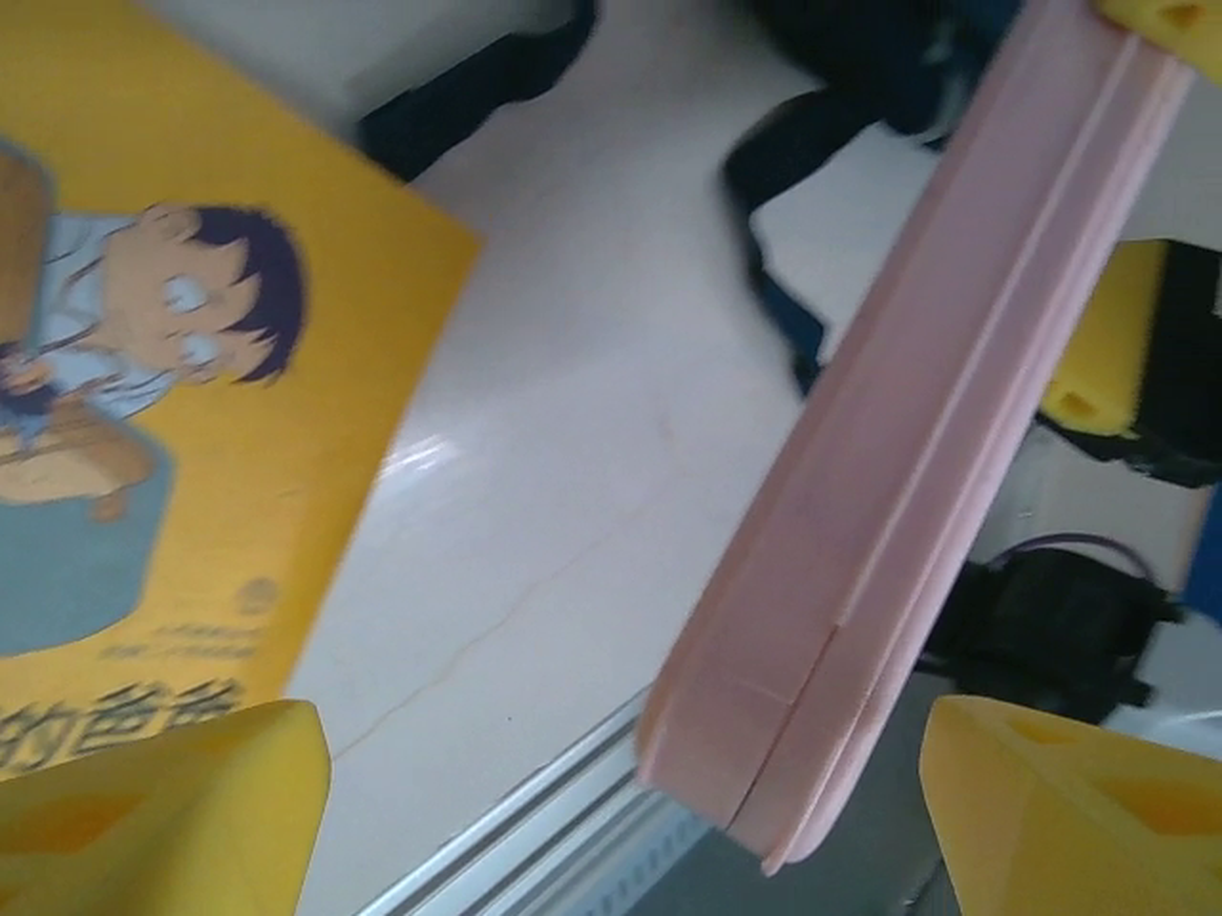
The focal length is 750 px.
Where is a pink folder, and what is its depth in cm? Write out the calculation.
Pixel: (795, 653)
Edges: (819, 378), (1001, 476)
Size in the image = sqrt((1001 - 819)^2 + (476 - 378)^2) = 207 px
Physical size: about 3.0 cm
Distance = focal length * physical size / size in the image = 750 * 3.0 / 207 = 10.9 cm
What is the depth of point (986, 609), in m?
0.395
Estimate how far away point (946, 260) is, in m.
0.114
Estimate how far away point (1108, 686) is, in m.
0.349
